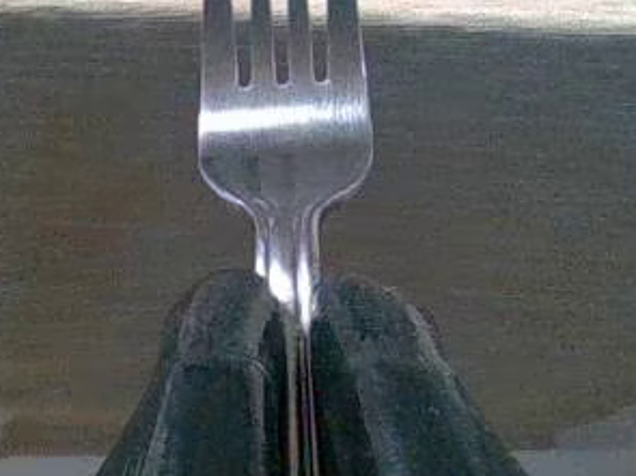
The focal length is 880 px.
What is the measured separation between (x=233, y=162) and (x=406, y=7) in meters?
0.177

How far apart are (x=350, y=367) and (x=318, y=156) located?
0.052 m

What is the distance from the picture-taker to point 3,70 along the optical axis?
24.9cm

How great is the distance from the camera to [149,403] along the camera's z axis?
0.071m

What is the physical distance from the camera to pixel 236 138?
4.96 inches

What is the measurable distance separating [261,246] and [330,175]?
15 mm

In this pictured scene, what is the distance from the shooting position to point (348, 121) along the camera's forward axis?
0.126 meters

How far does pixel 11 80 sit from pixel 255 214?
0.163 m

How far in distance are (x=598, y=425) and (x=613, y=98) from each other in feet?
0.534

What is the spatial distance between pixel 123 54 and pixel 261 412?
0.205 m

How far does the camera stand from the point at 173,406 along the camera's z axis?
6.8 centimetres

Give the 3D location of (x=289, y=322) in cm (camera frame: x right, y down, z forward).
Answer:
(-0.4, 1.0, 10.5)

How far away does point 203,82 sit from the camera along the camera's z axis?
0.133m

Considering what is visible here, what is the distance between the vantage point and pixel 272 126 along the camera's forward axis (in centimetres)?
12.7

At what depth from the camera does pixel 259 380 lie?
73 mm

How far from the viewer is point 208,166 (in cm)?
12.3

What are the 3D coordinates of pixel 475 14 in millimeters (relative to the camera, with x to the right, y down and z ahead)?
(49, -71, 286)

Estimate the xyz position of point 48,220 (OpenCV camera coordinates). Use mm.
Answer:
(-87, -6, 275)
